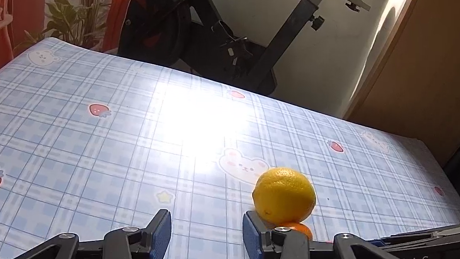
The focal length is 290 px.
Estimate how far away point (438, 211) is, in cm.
37.0
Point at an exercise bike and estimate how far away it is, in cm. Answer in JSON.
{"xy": [211, 14], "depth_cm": 97.6}
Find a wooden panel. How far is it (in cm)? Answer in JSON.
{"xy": [443, 41], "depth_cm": 43.9}
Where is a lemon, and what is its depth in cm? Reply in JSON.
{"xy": [285, 196], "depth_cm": 24.7}
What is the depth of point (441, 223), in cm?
34.7
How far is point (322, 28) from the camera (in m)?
1.02
